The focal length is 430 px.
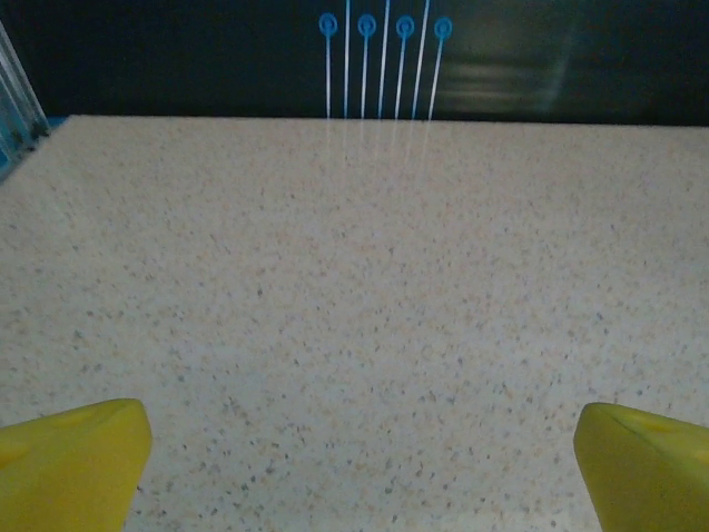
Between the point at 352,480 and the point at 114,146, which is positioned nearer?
the point at 352,480

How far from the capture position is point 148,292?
10.67 inches

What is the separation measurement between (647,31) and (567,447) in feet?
1.413

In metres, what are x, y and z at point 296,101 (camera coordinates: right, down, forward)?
(-0.062, -0.175, 0.461)

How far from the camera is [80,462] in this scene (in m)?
0.073

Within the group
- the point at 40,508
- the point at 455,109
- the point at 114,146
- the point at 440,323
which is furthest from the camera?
the point at 455,109

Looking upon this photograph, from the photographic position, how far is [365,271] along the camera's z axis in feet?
0.952

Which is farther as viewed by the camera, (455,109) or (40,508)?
(455,109)

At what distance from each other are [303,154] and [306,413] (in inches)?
10.21

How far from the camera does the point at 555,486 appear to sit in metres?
0.192

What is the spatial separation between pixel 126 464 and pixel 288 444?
0.125m

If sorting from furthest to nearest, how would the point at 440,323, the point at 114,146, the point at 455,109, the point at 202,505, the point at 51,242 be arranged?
the point at 455,109, the point at 114,146, the point at 51,242, the point at 440,323, the point at 202,505

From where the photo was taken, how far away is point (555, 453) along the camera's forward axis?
0.666 feet

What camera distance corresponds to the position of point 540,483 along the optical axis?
7.58 inches

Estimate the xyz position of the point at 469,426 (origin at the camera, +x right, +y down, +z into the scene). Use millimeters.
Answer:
(56, 79, 211)

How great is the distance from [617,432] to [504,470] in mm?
134

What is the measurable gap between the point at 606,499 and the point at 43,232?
0.362 meters

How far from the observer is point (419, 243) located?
0.313m

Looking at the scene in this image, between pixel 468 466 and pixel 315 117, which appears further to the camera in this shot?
pixel 315 117

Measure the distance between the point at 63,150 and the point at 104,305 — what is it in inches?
8.70

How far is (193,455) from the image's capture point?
0.197m

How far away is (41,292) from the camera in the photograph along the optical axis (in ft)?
0.877

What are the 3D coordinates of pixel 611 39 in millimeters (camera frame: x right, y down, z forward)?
(257, -227, 428)
